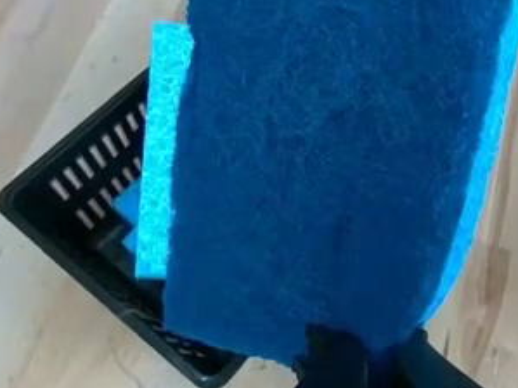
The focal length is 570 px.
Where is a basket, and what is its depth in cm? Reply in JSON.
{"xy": [58, 200], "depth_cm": 22.8}
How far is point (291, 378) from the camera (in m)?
0.25
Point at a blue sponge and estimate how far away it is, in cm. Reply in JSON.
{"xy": [354, 56], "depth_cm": 9.2}
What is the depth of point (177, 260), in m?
0.12
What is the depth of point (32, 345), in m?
0.25
